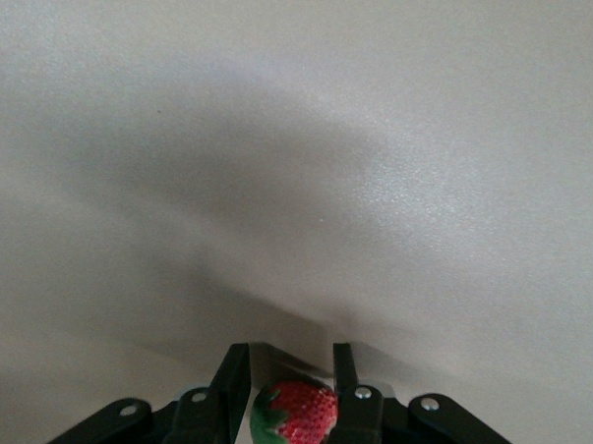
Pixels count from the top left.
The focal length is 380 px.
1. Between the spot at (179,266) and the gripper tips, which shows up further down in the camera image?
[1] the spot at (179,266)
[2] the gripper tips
[2]
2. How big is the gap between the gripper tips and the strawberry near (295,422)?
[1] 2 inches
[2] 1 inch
[2]
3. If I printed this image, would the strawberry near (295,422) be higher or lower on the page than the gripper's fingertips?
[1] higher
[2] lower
[2]
